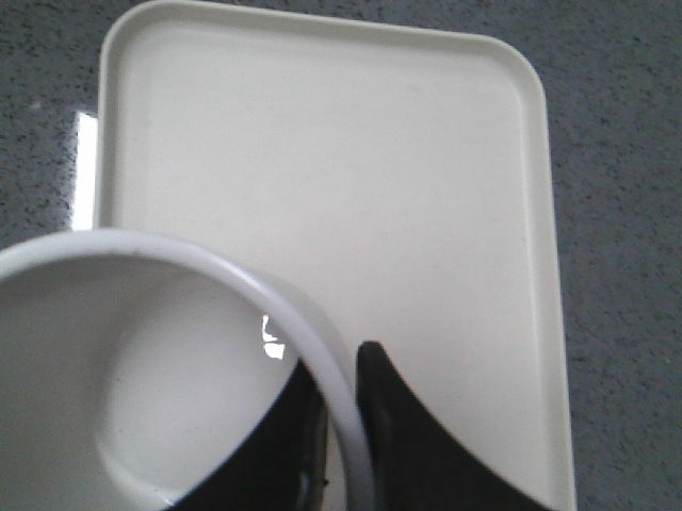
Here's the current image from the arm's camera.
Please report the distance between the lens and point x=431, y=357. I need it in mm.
260
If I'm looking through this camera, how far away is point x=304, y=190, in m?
0.260
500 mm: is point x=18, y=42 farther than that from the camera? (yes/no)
no
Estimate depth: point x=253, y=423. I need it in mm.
167
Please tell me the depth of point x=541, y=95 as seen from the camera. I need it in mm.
283
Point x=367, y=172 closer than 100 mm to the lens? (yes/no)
no
